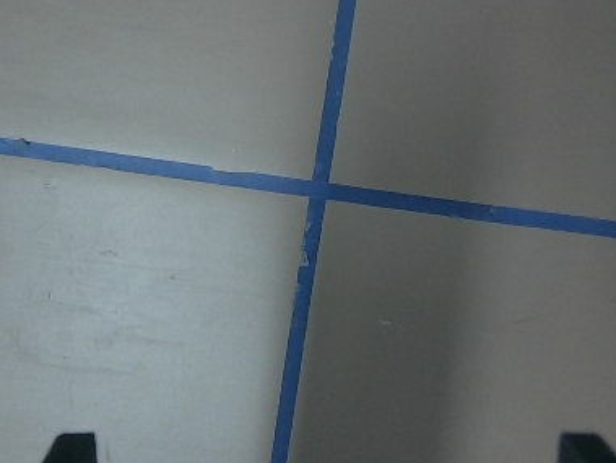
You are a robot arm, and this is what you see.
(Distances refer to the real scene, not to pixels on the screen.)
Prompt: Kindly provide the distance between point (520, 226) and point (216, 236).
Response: Roughly 7.1 inches.

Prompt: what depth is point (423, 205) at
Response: I'd say 17.6 inches.

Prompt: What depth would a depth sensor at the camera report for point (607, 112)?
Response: Approximately 17.3 inches.

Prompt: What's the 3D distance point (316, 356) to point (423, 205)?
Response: My estimate is 4.4 inches.

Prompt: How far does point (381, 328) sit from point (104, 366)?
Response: Around 6.7 inches, point to point.

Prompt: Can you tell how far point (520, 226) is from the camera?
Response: Estimated at 17.8 inches.

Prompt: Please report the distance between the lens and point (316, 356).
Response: The camera is 18.3 inches from point (316, 356).

